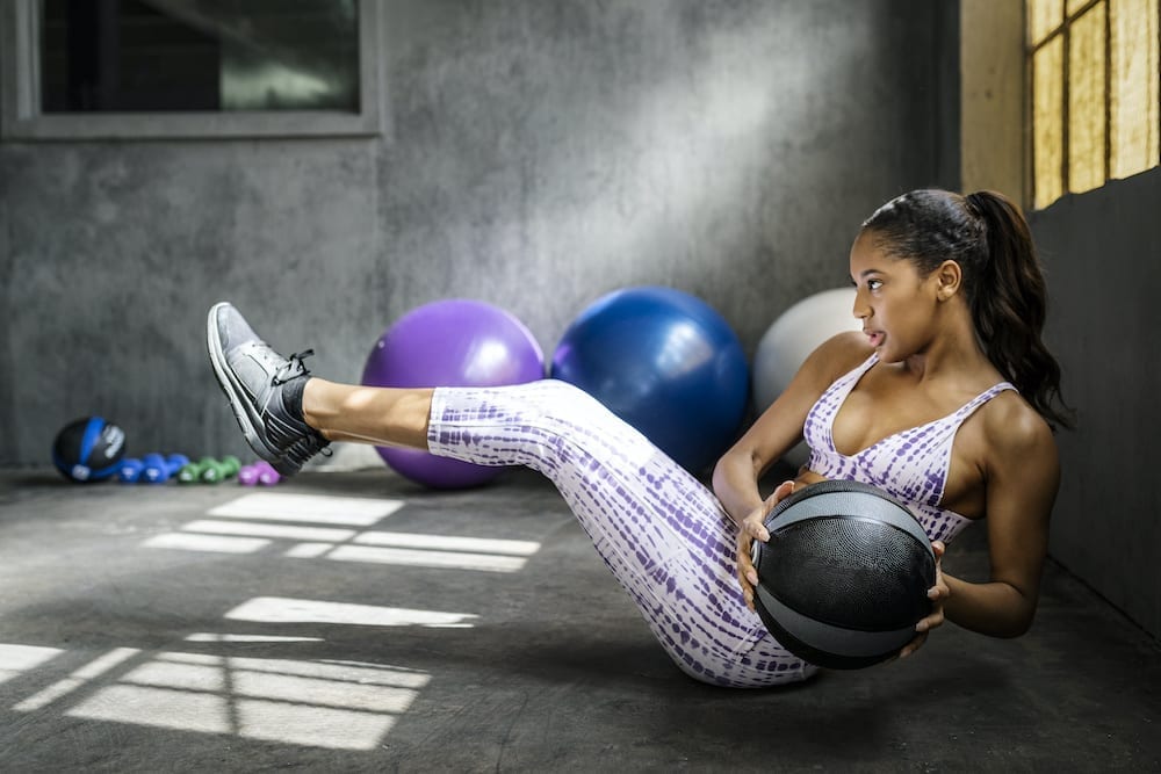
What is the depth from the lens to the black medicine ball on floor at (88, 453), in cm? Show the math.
Opposite edges: (52, 449), (125, 449)
Physical size parallel to the image plane ≈ 31.2 cm
Apparent size = 125 − 52 = 73 px
Focal length ≈ 1070 px
Depth = focal length × physical size ÷ apparent size = 1070 × 31.2 ÷ 73 = 457.3 cm
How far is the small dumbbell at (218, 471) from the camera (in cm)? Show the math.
Opposite edges: (201, 472), (240, 469)
Physical size parallel to the image plane ≈ 17.0 cm
Apparent size = √((240 − 201)² + (472 − 469)²) = 39 px
Depth = focal length × physical size ÷ apparent size = 1070 × 17.0 ÷ 39 = 466.4 cm
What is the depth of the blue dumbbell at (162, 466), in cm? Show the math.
Opposite edges: (142, 461), (189, 462)
Physical size parallel to the image plane ≈ 20.6 cm
Apparent size = √((189 − 142)² + (462 − 461)²) = 47 px
Depth = focal length × physical size ÷ apparent size = 1070 × 20.6 ÷ 47 = 469.0 cm
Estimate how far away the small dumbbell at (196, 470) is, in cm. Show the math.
Opposite edges: (177, 477), (220, 476)
Physical size parallel to the image plane ≈ 18.7 cm
Apparent size = √((220 − 177)² + (477 − 476)²) = 43 px
Depth = focal length × physical size ÷ apparent size = 1070 × 18.7 ÷ 43 = 465.3 cm
